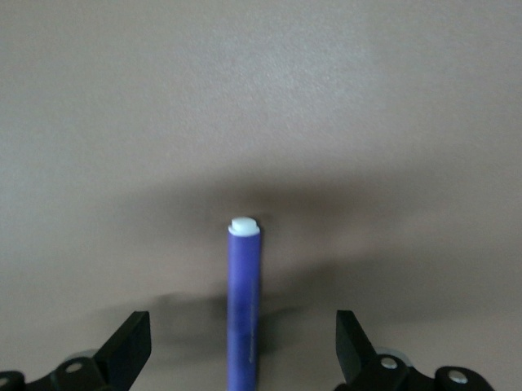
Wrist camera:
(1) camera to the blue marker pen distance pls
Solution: ~14.6cm
